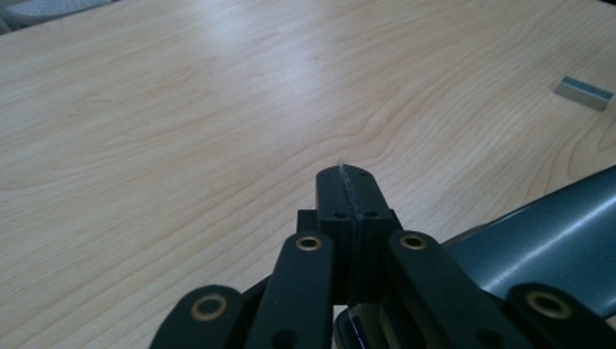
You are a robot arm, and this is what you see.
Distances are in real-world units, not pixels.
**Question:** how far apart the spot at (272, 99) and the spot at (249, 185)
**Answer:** Somewhere around 87 mm.

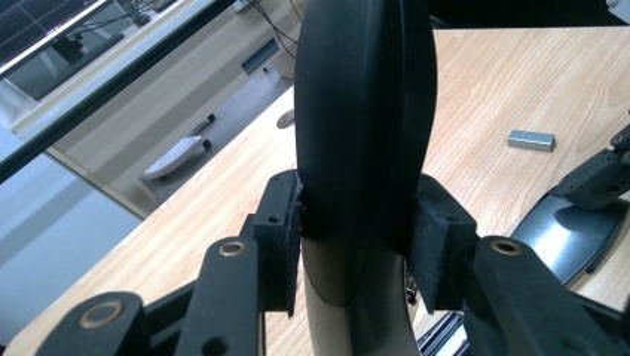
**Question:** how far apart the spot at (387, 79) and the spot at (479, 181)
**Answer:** Somewhere around 270 mm.

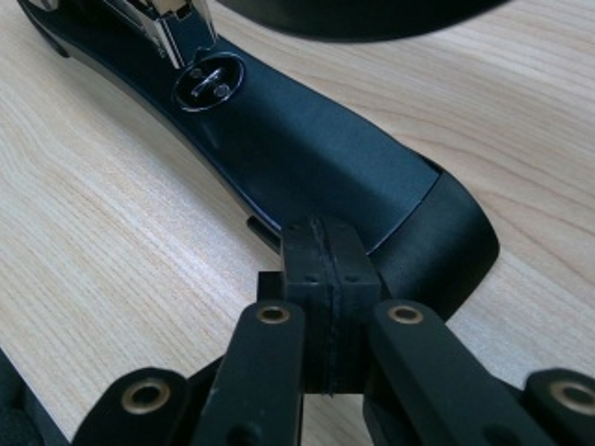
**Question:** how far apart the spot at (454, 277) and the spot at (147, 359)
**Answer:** Somewhere around 92 mm.

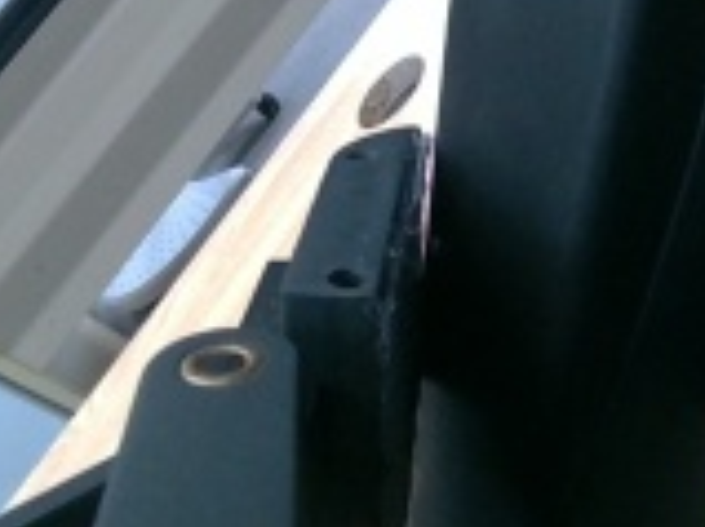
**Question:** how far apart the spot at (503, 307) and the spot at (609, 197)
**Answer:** Somewhere around 15 mm.

